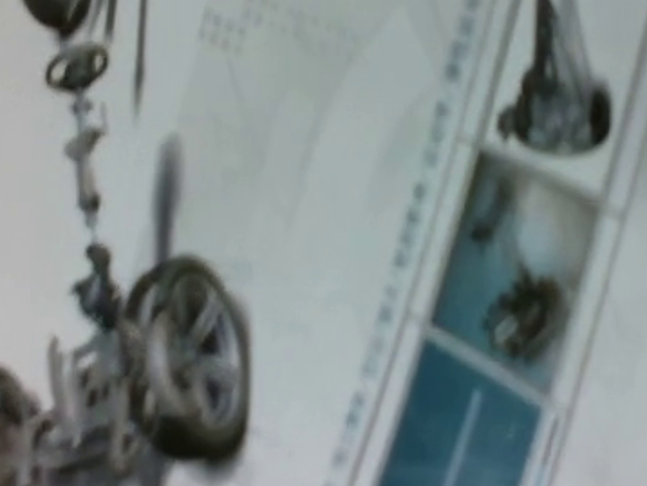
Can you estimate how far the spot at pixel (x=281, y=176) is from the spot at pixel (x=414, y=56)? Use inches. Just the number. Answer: 1.1
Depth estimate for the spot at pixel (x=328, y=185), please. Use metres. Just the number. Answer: 0.151
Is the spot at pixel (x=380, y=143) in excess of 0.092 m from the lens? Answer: Yes
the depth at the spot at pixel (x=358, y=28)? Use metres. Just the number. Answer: 0.148
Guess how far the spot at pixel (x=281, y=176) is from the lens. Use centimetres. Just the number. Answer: 15.6
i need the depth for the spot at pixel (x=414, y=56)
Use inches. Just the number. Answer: 5.6
